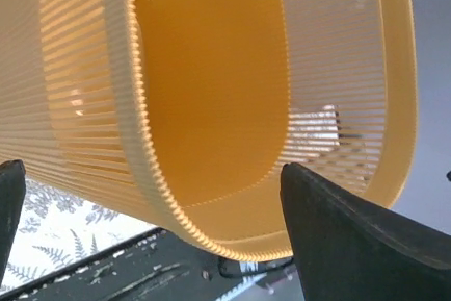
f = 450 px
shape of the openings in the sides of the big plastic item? Long, narrow slots
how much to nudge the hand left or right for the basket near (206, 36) right: 4.9 cm
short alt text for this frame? Tilted plastic basket near gripper fingers
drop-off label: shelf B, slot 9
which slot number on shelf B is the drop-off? 9
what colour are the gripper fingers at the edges Black
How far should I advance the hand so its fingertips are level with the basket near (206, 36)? 27.4 cm
